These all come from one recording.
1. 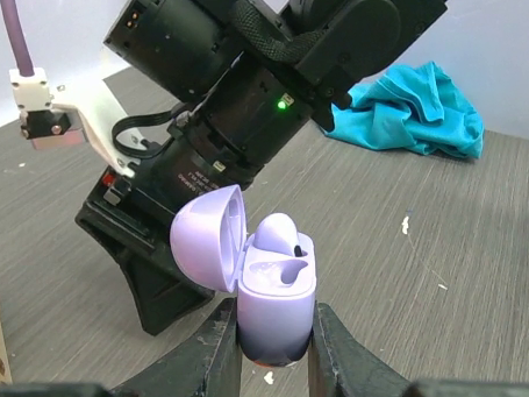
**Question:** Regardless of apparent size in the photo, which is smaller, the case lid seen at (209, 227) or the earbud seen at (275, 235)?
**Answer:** earbud

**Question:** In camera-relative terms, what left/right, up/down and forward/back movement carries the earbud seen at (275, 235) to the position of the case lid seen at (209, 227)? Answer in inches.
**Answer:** left by 0.6, then up by 0.0, then back by 0.9

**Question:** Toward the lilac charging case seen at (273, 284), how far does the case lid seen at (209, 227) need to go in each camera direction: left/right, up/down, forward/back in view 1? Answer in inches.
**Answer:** right by 0.6, then down by 0.6, then forward by 0.2

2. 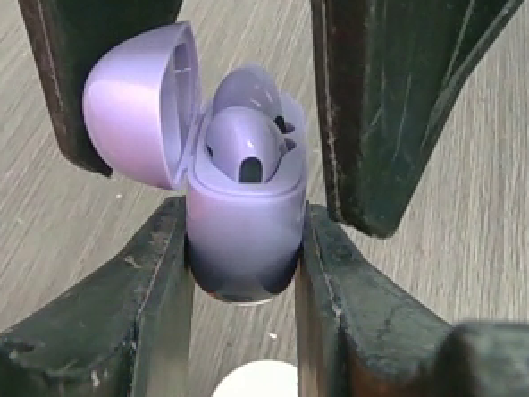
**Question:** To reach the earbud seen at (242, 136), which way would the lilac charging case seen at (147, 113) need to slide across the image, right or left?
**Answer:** right

